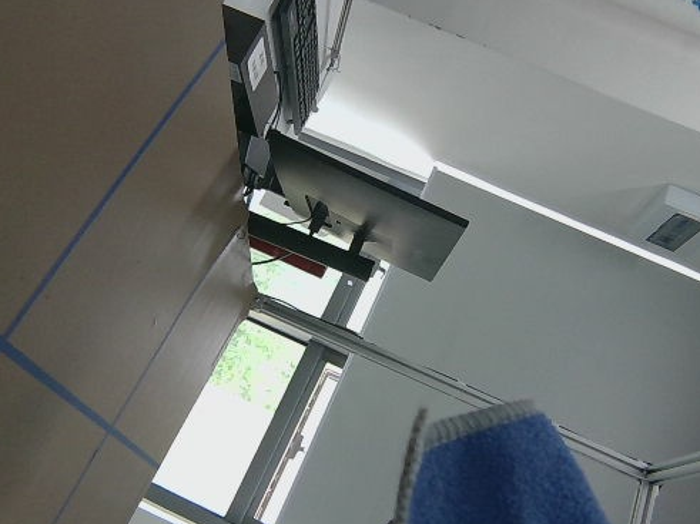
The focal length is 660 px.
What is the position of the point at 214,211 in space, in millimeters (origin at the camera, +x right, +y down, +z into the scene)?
(-198, -74, 968)

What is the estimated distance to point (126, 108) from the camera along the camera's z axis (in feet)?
2.004

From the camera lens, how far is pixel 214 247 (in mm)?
1037

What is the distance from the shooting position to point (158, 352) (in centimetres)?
99.8

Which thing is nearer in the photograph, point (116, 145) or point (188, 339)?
point (116, 145)

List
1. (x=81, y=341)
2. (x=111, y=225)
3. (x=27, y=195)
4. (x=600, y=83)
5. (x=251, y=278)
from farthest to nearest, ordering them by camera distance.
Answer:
(x=600, y=83), (x=251, y=278), (x=81, y=341), (x=111, y=225), (x=27, y=195)

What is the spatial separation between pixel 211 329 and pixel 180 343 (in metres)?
0.147

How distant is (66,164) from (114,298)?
0.245 m

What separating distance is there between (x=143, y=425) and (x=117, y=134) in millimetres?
611

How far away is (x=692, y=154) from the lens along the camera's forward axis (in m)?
2.305

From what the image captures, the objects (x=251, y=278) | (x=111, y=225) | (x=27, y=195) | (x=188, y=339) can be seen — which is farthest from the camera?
(x=251, y=278)

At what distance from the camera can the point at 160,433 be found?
3.928 feet

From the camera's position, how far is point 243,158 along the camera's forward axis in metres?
1.157

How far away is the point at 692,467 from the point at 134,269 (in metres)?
1.015

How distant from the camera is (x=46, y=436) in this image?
74.8 centimetres

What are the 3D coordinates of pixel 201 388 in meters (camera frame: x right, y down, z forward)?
(-0.299, 0.254, 1.345)

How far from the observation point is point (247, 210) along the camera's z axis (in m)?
1.118

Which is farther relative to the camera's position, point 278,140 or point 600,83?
point 600,83

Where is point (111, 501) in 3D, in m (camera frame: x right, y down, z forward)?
(-0.388, 0.391, 1.090)

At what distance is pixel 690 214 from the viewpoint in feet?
8.024

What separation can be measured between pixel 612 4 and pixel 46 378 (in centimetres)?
229.9

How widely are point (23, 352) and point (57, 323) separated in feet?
0.159

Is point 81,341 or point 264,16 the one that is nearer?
point 81,341
